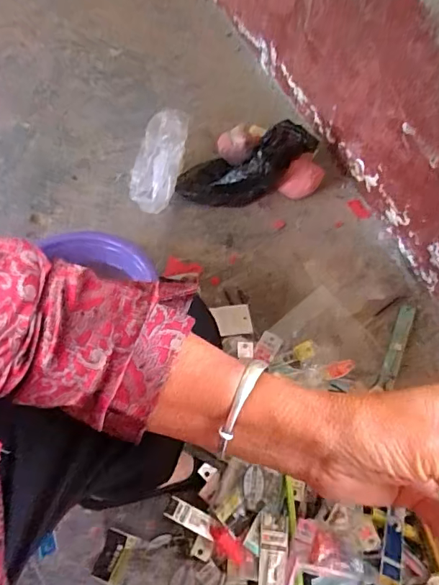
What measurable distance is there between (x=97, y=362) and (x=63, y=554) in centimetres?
51.6

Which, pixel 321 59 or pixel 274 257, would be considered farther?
pixel 321 59

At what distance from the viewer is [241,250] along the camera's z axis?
3.066 feet

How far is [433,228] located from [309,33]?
56.2cm

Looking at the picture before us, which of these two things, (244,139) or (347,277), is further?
(244,139)

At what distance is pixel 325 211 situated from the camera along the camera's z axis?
104.2cm

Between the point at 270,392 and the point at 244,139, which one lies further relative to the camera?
the point at 244,139

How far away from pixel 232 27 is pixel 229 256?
0.884m

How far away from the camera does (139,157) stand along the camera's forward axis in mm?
1043

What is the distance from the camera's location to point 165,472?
638 millimetres

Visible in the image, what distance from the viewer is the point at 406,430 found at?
0.230 meters

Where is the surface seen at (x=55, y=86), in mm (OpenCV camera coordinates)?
(-433, -543, 1202)

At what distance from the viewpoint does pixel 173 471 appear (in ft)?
2.133

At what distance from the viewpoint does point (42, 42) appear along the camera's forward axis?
1308 mm

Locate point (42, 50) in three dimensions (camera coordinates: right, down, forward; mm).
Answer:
(-499, -681, 1281)

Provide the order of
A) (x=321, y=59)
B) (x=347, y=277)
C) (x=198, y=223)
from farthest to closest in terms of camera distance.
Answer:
(x=321, y=59), (x=198, y=223), (x=347, y=277)

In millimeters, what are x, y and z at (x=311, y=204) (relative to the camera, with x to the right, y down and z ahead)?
(211, -202, 1048)

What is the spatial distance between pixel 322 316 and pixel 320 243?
21.1cm

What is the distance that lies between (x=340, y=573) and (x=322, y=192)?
80.5 centimetres

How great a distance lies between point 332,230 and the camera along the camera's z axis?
1010 millimetres

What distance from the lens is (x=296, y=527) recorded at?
60.6cm

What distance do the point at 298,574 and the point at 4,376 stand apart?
50.5 cm

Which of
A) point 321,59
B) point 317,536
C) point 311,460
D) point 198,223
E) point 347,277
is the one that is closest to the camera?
point 311,460
